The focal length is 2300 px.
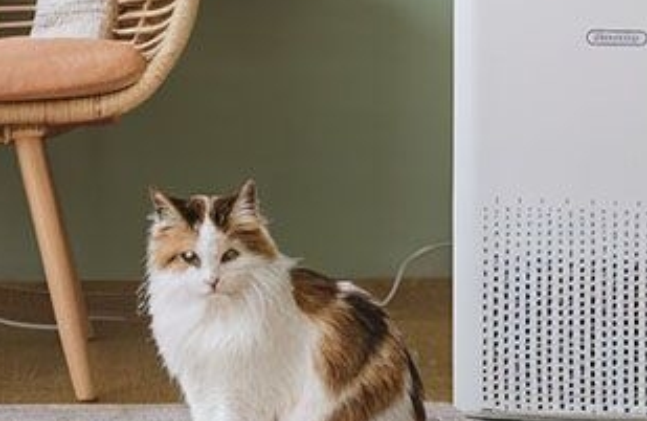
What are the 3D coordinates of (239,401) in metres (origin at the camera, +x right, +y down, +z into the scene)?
(-0.09, 0.20, 2.38)

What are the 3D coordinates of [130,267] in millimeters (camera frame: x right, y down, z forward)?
(-327, 96, 3925)

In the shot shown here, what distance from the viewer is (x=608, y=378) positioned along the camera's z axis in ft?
9.04

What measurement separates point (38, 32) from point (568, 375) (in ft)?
3.66

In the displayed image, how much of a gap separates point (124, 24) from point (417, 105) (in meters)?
0.63

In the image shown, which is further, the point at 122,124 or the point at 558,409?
the point at 122,124

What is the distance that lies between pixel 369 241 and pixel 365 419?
1.58 metres

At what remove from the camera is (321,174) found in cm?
394

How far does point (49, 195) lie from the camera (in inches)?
121

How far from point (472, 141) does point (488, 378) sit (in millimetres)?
288

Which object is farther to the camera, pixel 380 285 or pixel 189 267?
pixel 380 285

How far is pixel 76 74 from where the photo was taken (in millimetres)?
3031

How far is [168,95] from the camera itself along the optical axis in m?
3.91

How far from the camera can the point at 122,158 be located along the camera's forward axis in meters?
3.92

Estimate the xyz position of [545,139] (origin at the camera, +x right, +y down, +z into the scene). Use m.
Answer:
(0.27, -0.09, 2.74)

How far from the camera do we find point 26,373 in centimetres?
325

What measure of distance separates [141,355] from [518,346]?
790 millimetres

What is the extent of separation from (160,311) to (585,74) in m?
0.62

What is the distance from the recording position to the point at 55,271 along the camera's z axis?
308cm

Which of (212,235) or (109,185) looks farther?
(109,185)

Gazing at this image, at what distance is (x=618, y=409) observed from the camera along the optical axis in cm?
276
